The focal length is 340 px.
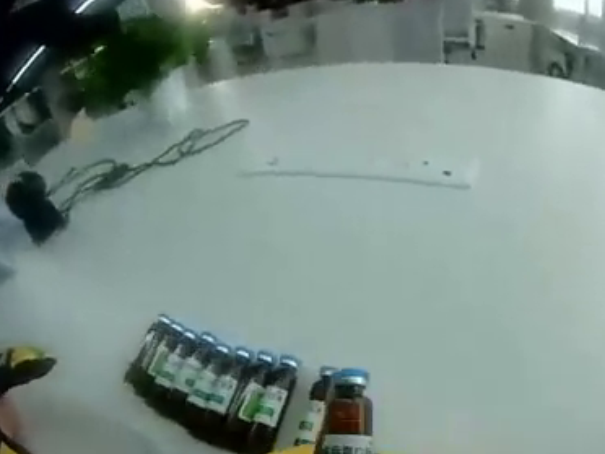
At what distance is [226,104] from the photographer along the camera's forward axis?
801 mm

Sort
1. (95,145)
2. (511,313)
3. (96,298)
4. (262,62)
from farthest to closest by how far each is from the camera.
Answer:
(262,62) → (95,145) → (96,298) → (511,313)

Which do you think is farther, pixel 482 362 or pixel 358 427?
pixel 482 362

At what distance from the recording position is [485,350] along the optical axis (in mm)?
195

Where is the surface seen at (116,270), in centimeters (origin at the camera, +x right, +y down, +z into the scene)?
(-23.2, 4.4, 38.0)

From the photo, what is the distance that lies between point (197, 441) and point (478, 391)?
191 mm

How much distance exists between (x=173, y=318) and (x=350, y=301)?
16.2cm

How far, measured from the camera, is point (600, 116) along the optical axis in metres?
0.441

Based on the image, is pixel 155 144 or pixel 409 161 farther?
pixel 155 144

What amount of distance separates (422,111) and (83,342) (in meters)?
0.570

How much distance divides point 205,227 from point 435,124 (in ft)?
1.154

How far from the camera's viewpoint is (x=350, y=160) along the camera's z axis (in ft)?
1.424

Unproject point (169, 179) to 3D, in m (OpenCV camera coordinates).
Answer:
(-0.218, -0.082, 0.534)

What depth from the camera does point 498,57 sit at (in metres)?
2.183

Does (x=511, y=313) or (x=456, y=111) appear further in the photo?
(x=456, y=111)

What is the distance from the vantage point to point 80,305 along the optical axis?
0.351m

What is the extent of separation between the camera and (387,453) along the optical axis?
0.532ft

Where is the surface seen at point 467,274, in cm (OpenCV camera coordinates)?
(13.1, 3.5, 25.0)

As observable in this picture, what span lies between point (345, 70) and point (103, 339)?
2.647 feet

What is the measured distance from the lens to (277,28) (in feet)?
12.991

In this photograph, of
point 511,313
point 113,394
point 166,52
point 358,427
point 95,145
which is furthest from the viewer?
point 95,145

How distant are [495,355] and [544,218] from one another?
168 millimetres

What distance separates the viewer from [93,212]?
1.796 feet
